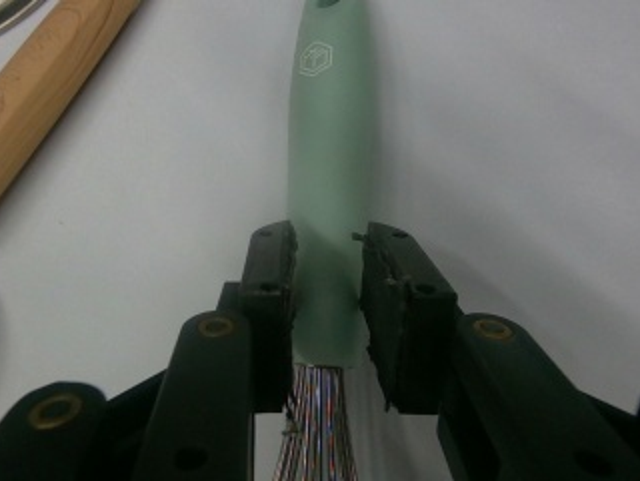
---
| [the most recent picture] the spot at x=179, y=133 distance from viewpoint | 14.3 centimeters |
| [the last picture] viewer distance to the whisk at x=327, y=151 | 10.6 centimeters |
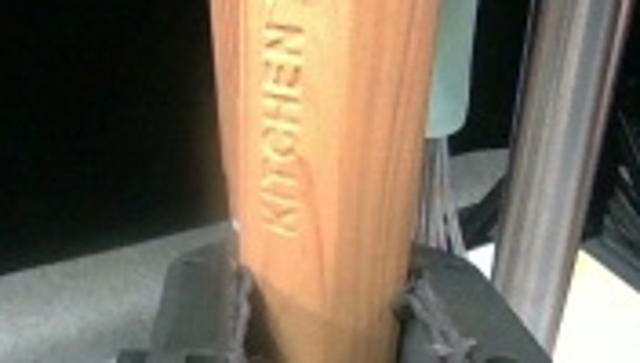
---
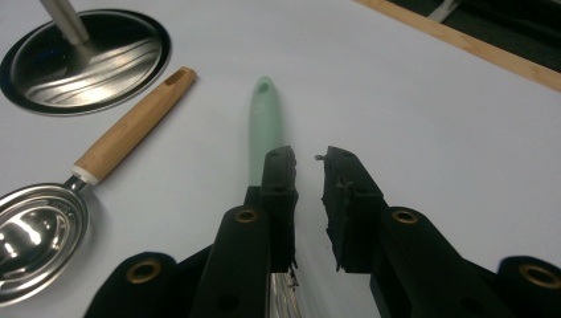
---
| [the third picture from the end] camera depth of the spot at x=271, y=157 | 14.1 centimeters |
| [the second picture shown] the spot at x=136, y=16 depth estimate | 113.7 centimeters |
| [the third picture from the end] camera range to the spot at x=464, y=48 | 14.6 centimeters |
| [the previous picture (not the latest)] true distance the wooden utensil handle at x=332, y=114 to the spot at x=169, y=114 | 118.8 centimeters |
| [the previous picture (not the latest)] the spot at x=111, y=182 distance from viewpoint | 125.7 centimeters |
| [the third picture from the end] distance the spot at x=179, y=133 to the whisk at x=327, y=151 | 6.3 centimeters |
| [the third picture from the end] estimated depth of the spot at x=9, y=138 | 12.8 centimeters |
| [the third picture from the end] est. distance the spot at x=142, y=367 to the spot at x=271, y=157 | 7.8 centimeters |
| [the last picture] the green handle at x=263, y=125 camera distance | 22.0 centimeters |
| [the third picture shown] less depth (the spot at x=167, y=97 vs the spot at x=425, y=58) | the spot at x=167, y=97 |
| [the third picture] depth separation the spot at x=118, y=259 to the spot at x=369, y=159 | 4.6 centimeters |
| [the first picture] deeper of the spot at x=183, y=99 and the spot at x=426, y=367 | the spot at x=183, y=99 |
